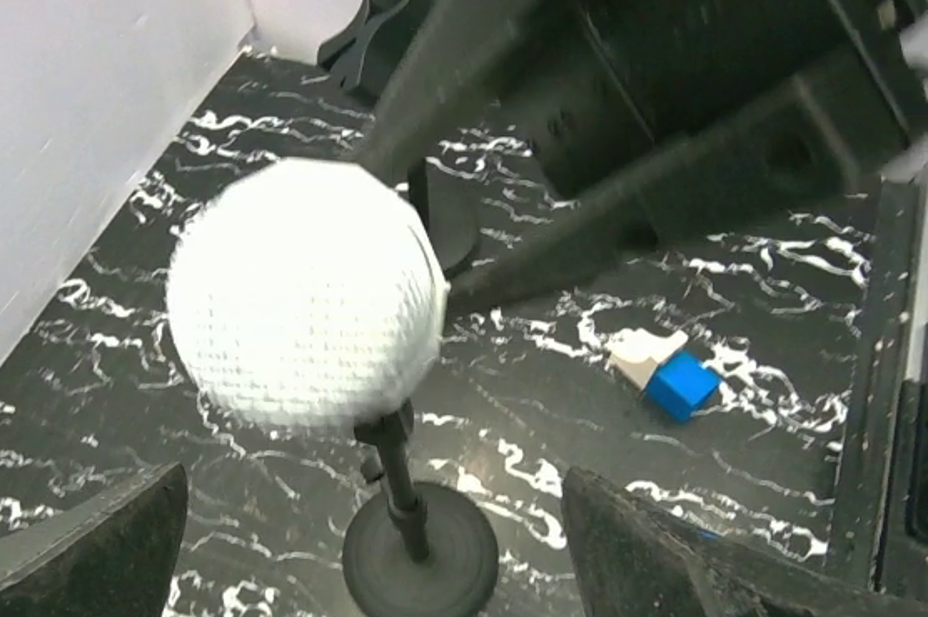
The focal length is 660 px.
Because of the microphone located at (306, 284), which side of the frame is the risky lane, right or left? Left.
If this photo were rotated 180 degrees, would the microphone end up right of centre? Yes.
